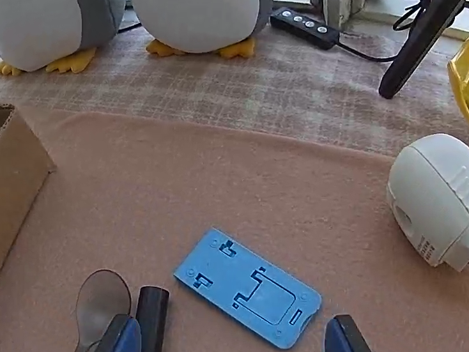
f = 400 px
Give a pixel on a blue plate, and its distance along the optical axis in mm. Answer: (x=249, y=288), 210 mm
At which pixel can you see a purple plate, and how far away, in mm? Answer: I can't find the purple plate in this picture.
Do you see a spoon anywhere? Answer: yes
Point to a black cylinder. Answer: (x=151, y=333)
